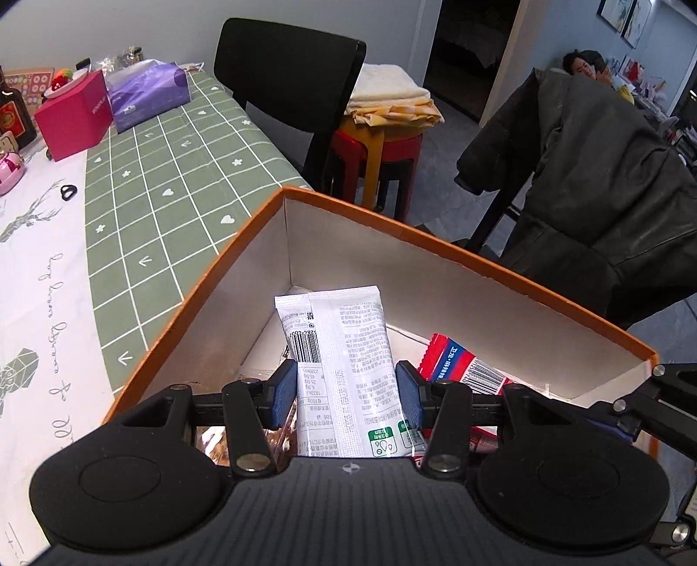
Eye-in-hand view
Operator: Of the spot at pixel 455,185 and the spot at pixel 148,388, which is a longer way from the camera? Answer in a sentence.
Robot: Comparing the spot at pixel 455,185 with the spot at pixel 148,388, the object at greater depth is the spot at pixel 455,185.
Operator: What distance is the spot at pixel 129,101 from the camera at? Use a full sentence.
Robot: The distance between the camera and the spot at pixel 129,101 comes out to 390mm.
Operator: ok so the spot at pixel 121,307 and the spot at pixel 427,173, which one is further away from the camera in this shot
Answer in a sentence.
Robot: Measured from the camera, the farther of the spot at pixel 121,307 and the spot at pixel 427,173 is the spot at pixel 427,173.
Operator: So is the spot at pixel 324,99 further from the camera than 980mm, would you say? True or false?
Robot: False
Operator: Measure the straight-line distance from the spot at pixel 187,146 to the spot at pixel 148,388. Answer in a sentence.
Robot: The direct distance between the spot at pixel 187,146 and the spot at pixel 148,388 works out to 390mm.
